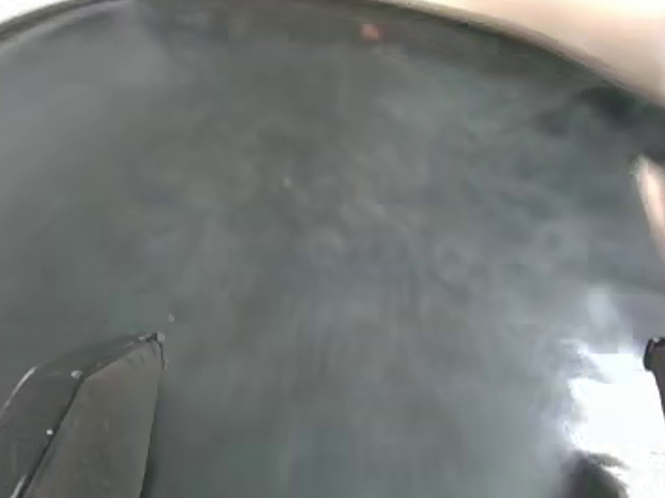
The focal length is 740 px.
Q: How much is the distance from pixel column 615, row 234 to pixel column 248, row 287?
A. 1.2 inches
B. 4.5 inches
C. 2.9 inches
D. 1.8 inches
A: C
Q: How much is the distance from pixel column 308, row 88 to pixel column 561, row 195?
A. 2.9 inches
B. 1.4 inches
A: A
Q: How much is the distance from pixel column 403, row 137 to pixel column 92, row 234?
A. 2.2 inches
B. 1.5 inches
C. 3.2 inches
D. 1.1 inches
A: C
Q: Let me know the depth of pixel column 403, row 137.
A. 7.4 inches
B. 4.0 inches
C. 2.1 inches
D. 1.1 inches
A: A
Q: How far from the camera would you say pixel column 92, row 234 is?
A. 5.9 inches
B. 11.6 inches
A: A
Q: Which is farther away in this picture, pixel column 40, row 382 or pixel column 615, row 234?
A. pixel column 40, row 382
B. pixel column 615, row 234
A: B
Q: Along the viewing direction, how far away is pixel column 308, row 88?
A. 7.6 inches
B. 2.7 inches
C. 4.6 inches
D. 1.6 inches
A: A
